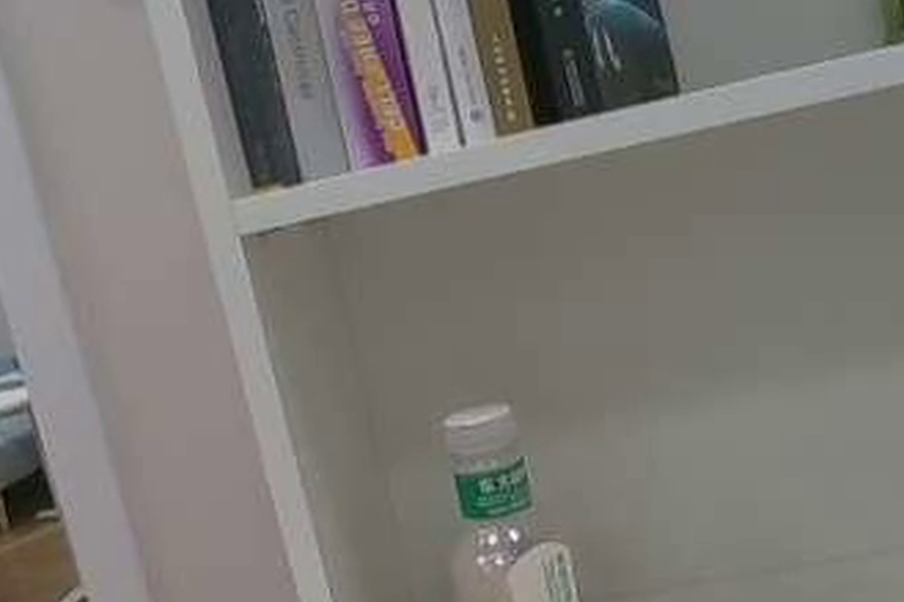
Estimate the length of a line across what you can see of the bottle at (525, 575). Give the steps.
True span ≈ 6.6 cm
Edge pixels: (453, 591), (569, 566)
Span in the image = sqrt((569 - 453)^2 + (591 - 566)^2) = 119 px
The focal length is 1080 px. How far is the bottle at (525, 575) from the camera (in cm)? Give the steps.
Depth = focal length * true span / span in the image = 1080 * 6.6 / 119 = 59.9 cm
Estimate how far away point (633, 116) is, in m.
0.51
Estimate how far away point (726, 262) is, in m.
0.75
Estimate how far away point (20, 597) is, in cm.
380.0
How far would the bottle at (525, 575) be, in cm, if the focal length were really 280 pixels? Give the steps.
Depth = focal length * true span / span in the image = 280 * 6.6 / 119 = 15.5 cm
